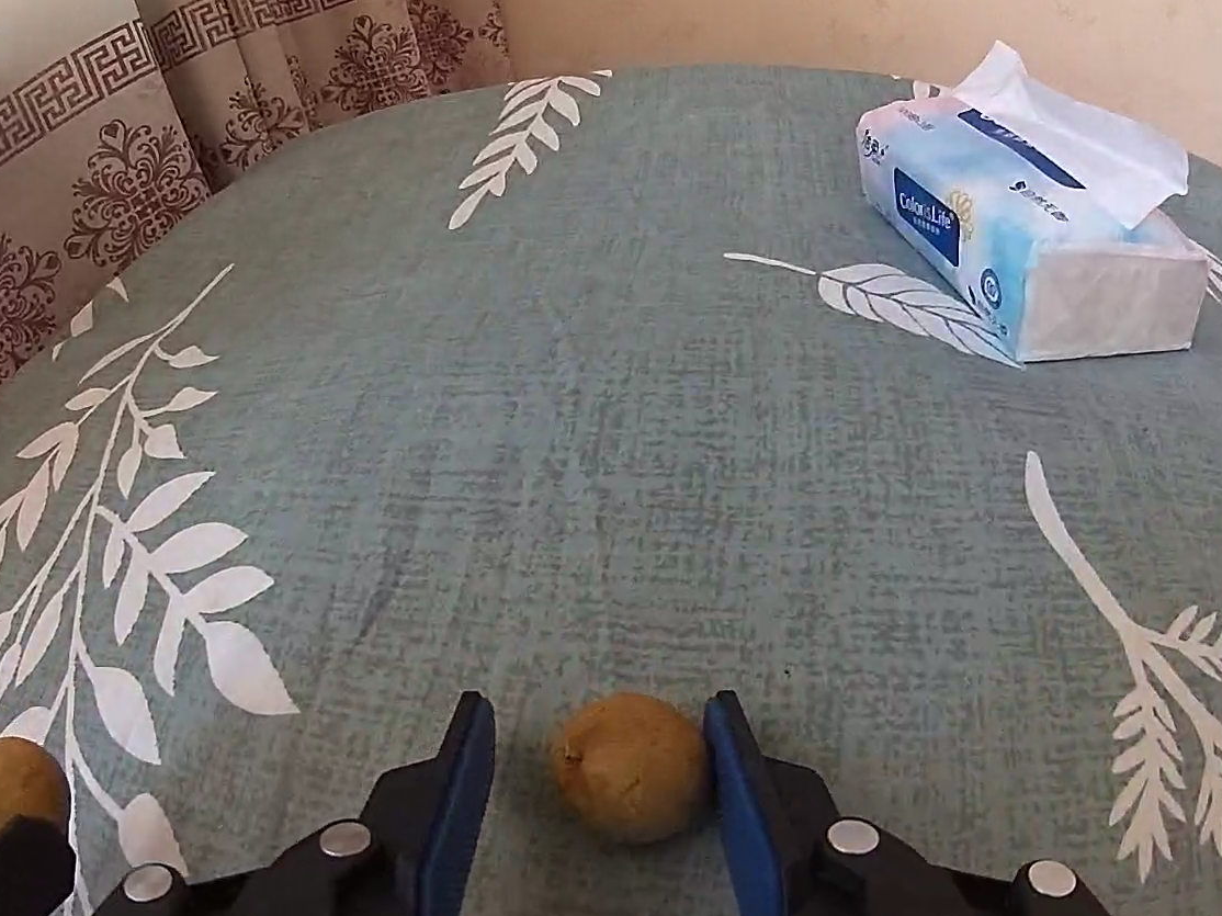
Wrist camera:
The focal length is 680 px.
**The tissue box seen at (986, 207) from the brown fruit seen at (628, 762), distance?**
187 mm

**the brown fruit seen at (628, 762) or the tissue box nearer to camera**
The brown fruit is in front.

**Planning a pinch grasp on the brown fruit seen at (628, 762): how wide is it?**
25 mm

